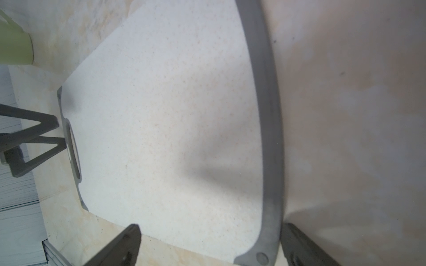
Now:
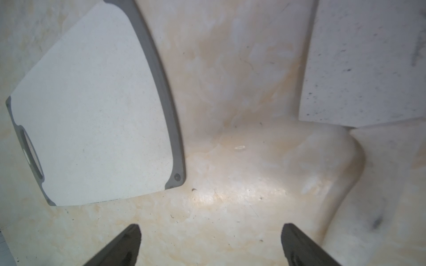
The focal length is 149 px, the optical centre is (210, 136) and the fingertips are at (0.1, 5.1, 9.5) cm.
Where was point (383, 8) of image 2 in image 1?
out of view
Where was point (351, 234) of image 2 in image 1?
out of view
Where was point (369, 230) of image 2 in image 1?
out of view
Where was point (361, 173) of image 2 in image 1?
out of view
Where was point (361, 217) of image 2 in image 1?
out of view
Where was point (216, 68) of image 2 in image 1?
out of view
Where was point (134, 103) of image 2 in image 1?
[210, 129]
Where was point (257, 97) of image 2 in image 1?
out of view
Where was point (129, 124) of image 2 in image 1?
[195, 154]
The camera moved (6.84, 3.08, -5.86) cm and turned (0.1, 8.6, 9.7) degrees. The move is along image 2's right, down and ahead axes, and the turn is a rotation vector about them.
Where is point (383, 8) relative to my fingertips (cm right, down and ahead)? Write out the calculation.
Same point in image 1: out of view, so can't triangulate
Depth by eye ≈ 8.8 cm
Right of the camera ≈ 10.2 cm
Down from the camera ≈ -7.0 cm
From the fingertips = (right, down, depth) - fingertips = (10.2, -7.0, 8.8) - (0.1, 5.1, 9.5) = (10.1, -12.1, -0.7) cm
If I closed now, would that point be between the fingertips? no
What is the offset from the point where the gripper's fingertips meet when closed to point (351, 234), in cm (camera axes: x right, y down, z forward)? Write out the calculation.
Same point in image 1: out of view, so can't triangulate
Depth by eye ≈ 10.9 cm
Right of the camera ≈ 10.4 cm
Down from the camera ≈ 6.7 cm
From the fingertips = (right, down, depth) - fingertips = (10.4, 6.7, 10.9) - (0.1, 5.1, 9.5) = (10.3, 1.6, 1.4) cm
If I closed now, would that point be between the fingertips? no
